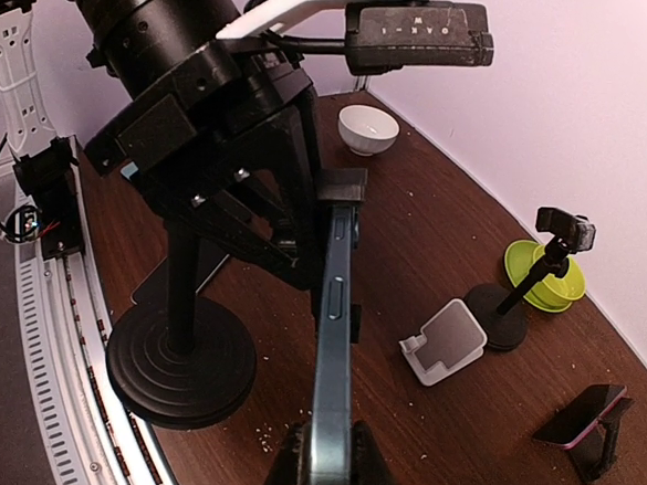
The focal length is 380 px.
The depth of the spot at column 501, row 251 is 0.613 m.
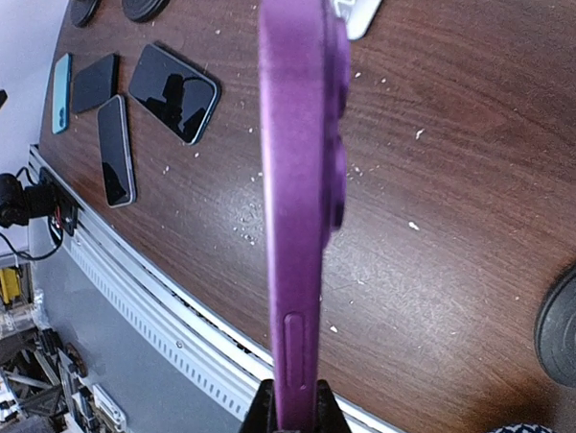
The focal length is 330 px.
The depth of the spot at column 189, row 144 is 0.330 m.
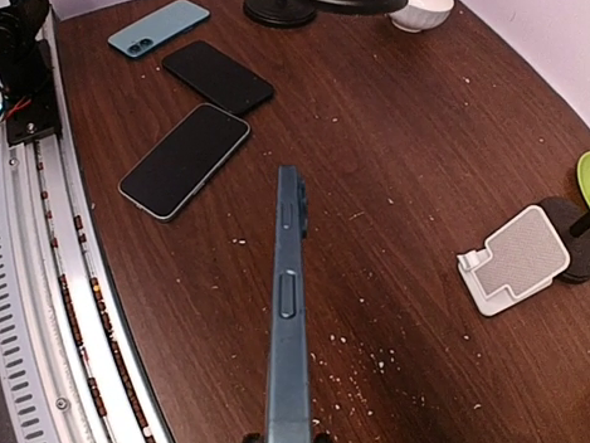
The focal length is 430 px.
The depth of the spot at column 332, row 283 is 0.387 m.
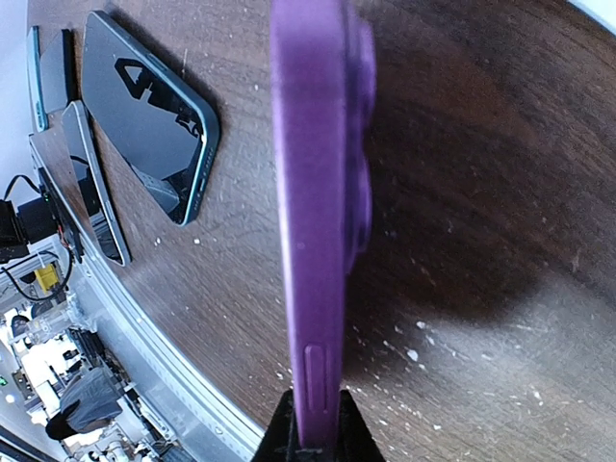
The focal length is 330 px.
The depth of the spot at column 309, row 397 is 0.058 m.
